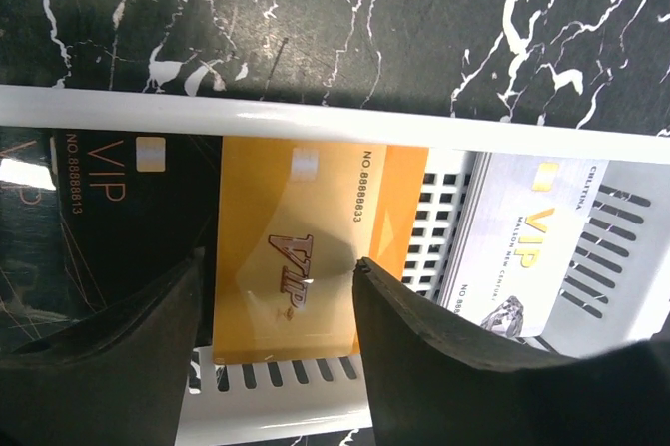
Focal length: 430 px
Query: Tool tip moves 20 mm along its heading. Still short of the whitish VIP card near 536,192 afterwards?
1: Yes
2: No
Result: 1
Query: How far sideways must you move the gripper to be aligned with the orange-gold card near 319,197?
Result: 15 mm right
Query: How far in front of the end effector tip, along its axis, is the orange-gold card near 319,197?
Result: 14 mm
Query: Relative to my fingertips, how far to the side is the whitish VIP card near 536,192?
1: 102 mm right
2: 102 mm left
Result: 1
